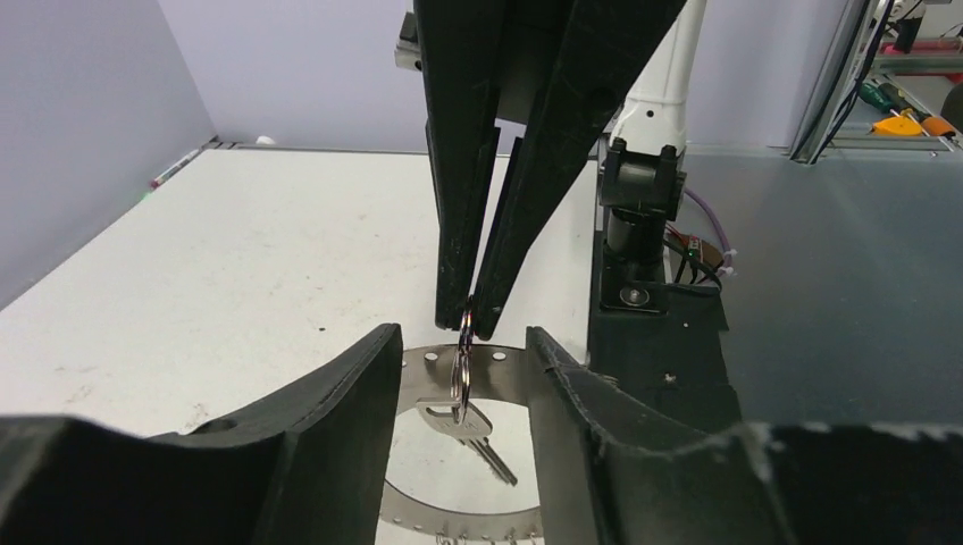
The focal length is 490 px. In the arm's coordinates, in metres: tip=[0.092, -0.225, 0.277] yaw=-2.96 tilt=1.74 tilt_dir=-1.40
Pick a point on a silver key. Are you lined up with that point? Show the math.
Silver key: at (469, 432)
Spot straight below the gripper: (464, 362)
Gap right in the picture ≈ -0.001 m
Gap up in the picture ≈ -0.006 m
Picture right, in the arm's axes = (cos(yaw), sin(yaw)) = (cos(-2.96), sin(-2.96)) = (-0.984, -0.181)
Picture up, in the arm's axes = (-sin(yaw), cos(yaw)) = (0.181, -0.984)
Move = gap right × picture right + gap up × picture up = -0.001 × (-0.984, -0.181) + (-0.006) × (0.181, -0.984) = (0.000, 0.006) m
Target = tip + move = (0.092, -0.225) + (0.000, 0.006) = (0.092, -0.219) m
Distance to move = √(0.000² + 0.006²) = 0.006 m
Lined up (within 0.02 m)? 0.006 < 0.02, so yes
